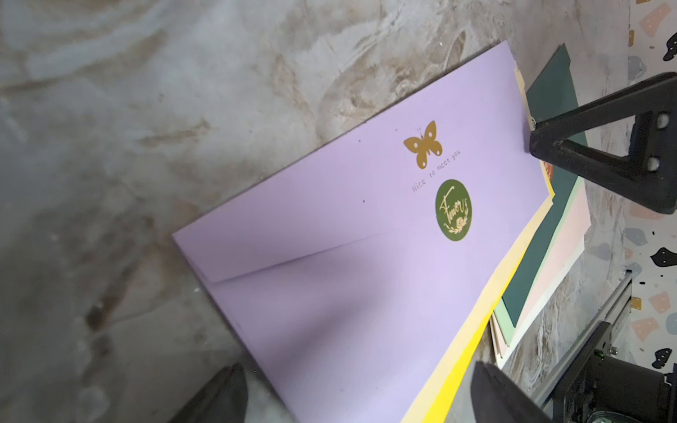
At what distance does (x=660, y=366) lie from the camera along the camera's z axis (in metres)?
0.509

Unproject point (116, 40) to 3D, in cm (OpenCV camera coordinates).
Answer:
(-5.4, -4.0, 7.8)

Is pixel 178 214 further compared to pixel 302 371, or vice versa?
pixel 302 371

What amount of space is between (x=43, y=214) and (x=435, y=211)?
0.142 m

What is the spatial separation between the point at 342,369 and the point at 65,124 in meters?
0.113

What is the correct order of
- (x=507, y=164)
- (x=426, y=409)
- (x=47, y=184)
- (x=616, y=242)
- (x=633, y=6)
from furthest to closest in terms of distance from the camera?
(x=633, y=6) > (x=616, y=242) > (x=507, y=164) > (x=426, y=409) > (x=47, y=184)

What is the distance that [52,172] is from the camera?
0.073m

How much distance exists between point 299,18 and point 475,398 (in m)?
0.130

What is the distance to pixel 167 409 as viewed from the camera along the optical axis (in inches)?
3.45

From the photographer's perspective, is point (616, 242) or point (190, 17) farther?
point (616, 242)

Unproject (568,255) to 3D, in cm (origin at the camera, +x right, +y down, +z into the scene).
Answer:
(23.1, 4.1, 28.8)

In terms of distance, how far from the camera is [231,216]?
96 mm

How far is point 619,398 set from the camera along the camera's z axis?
298 millimetres

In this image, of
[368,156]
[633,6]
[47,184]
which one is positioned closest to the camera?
[47,184]

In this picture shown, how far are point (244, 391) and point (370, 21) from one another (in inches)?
5.42

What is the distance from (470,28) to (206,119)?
0.528ft

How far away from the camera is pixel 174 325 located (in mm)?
88

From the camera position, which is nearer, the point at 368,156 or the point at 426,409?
the point at 368,156

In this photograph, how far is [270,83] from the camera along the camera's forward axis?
0.102 metres

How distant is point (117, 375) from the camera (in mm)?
81

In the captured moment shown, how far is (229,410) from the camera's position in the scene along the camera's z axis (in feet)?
0.282

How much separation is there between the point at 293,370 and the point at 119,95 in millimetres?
94

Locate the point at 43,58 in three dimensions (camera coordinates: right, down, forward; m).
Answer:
(-0.065, -0.032, 0.071)
